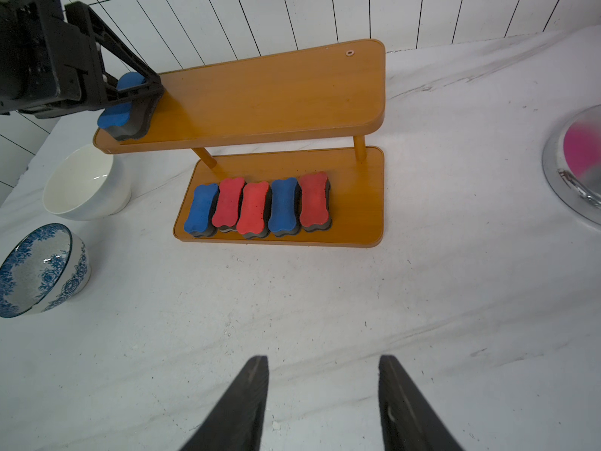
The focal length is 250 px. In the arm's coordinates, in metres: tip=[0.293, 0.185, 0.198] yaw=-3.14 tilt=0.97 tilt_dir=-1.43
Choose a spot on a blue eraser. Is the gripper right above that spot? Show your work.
Blue eraser: at (197, 226)
Where the gripper would land: (360, 370)
Offset right in the image ≈ -0.203 m
Offset up in the image ≈ 0.156 m
Image right, in the arm's axes = (cos(yaw), sin(yaw)) = (cos(-3.14), sin(-3.14)) = (-1.000, -0.002)
Image up, in the arm's axes = (-sin(yaw), cos(yaw)) = (0.002, -1.000)
Move = offset right × image right + offset up × image up = -0.203 × (-1.000, -0.002) + 0.156 × (0.002, -1.000) = (0.203, -0.156) m
Target = tip + move = (0.293, 0.185) + (0.203, -0.156) = (0.496, 0.029) m
Length of the move = √(0.203² + (-0.156)²) = 0.256 m
Lined up (within 0.02 m)? 0.256 ≥ 0.02, so no
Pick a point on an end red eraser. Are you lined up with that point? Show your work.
End red eraser: at (225, 218)
Where the gripper would land: (360, 370)
Offset right in the image ≈ -0.164 m
Offset up in the image ≈ 0.163 m
Image right, in the arm's axes = (cos(yaw), sin(yaw)) = (cos(-3.14), sin(-3.14)) = (-1.000, -0.002)
Image up, in the arm's axes = (-sin(yaw), cos(yaw)) = (0.002, -1.000)
Move = offset right × image right + offset up × image up = -0.164 × (-1.000, -0.002) + 0.163 × (0.002, -1.000) = (0.164, -0.163) m
Target = tip + move = (0.293, 0.185) + (0.164, -0.163) = (0.457, 0.022) m
Length of the move = √(0.164² + (-0.163)²) = 0.231 m
Lined up (within 0.02 m)? 0.231 ≥ 0.02, so no
